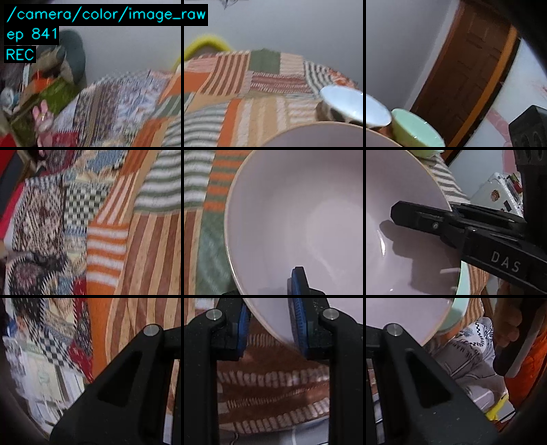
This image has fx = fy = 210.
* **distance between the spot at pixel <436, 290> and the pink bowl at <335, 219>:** 3.8 in
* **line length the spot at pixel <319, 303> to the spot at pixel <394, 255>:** 3.8 in
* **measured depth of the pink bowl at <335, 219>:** 6.1 in
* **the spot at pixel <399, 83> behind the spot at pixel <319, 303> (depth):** 56.4 in
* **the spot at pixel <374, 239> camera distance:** 6.1 in
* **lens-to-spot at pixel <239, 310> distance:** 3.2 in
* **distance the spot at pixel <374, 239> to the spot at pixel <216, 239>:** 6.3 in
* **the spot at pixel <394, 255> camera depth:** 5.7 in
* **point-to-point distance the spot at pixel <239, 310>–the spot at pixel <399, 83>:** 95.7 in
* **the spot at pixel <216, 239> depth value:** 8.8 in
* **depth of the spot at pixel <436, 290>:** 4.3 in
